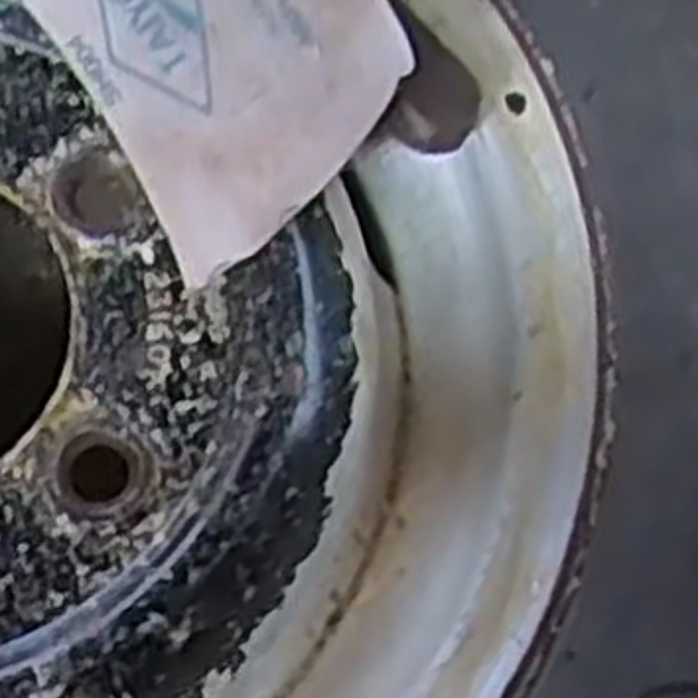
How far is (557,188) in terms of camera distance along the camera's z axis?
0.480 metres

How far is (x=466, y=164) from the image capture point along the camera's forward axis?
50.3 cm

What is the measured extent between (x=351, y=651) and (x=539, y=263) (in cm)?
13.8

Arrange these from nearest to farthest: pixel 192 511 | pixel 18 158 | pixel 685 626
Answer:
1. pixel 685 626
2. pixel 192 511
3. pixel 18 158

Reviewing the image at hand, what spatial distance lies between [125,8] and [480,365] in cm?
16.6

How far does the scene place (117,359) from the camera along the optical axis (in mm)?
470

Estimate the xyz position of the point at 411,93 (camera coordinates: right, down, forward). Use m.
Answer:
(0.019, -0.081, 0.472)

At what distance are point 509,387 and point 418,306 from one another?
2.09 inches

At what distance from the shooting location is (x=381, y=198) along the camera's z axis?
0.524 metres

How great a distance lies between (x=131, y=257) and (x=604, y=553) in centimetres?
18.1

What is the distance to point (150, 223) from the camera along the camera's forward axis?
1.596 ft

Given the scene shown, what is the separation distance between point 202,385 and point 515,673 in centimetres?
13.6

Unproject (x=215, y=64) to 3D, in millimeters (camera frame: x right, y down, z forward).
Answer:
(-43, -92, 482)

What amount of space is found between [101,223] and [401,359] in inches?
4.41

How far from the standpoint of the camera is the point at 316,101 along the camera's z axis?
46.8 centimetres

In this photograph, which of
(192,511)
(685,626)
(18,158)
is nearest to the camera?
(685,626)

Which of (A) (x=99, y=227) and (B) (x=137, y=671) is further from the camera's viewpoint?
(A) (x=99, y=227)

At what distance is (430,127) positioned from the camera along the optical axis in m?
0.468

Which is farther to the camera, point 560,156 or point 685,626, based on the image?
point 560,156

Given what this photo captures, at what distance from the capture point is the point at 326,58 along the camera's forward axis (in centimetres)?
47.2

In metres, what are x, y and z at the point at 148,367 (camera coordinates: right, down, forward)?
(-0.065, 0.006, 0.471)

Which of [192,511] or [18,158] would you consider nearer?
[192,511]

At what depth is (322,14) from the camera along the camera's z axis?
0.473 meters
